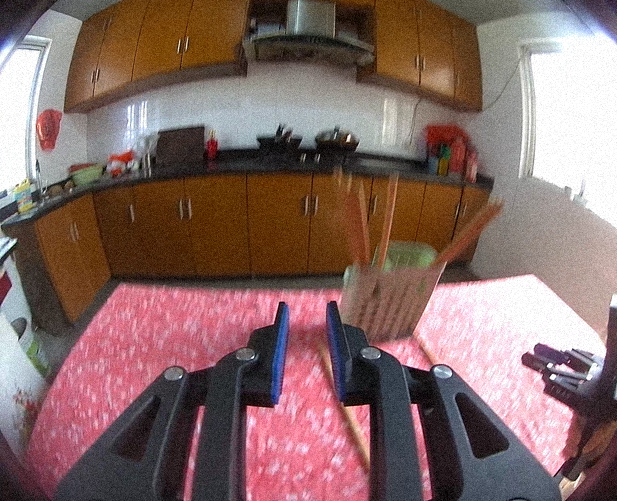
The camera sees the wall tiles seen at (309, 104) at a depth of 1.63 meters.
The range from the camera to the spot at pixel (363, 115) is 1.72 meters.
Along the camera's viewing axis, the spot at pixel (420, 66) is 1.24 meters out.
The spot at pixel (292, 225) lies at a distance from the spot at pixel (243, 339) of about 1.16 meters.
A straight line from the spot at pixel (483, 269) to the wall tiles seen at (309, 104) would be 2.06 meters long.
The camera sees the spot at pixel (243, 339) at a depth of 0.34 meters.
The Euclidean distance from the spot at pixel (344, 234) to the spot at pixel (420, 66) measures 1.47 meters.
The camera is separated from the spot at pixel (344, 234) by 1.54 meters.
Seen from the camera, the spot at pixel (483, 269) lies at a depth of 1.70 meters.
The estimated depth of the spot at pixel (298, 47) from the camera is 1.14 meters.
